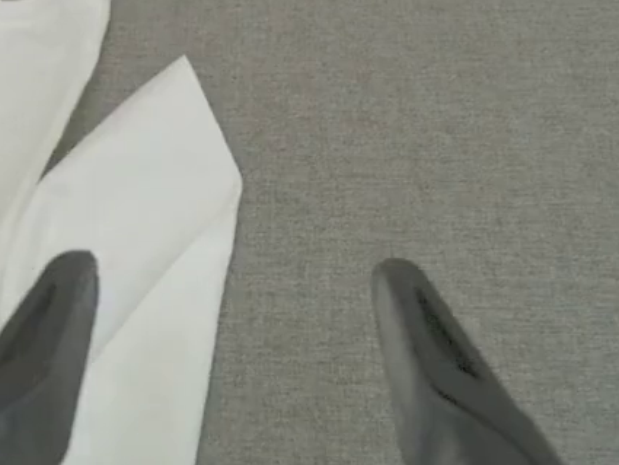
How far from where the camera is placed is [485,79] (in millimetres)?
270

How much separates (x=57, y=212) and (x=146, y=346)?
59 mm

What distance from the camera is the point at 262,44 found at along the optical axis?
0.911 feet

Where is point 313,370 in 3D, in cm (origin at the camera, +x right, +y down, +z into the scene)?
(0.1, 4.1, 21.9)

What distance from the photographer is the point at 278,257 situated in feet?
0.770

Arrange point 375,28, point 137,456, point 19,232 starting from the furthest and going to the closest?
point 375,28, point 19,232, point 137,456

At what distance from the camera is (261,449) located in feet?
0.686

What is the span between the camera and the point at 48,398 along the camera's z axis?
78mm

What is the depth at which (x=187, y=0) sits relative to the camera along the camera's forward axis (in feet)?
0.952

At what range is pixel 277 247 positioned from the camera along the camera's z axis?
23.6 cm

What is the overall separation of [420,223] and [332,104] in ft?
0.183

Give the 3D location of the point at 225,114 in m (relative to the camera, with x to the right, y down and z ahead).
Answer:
(-0.031, -0.043, 0.260)

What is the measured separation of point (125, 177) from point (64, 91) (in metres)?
0.048

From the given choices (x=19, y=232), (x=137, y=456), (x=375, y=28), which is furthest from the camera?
(x=375, y=28)

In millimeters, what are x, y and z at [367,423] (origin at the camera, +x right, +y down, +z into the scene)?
(16, 55, 214)

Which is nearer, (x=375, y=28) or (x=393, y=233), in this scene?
(x=393, y=233)

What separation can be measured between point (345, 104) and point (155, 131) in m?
0.070

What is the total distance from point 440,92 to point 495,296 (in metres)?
0.078

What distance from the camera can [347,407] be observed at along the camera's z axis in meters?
0.216

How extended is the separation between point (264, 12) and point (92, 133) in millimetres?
87

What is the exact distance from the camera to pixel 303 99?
26.4 centimetres

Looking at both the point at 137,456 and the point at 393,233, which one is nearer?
the point at 137,456
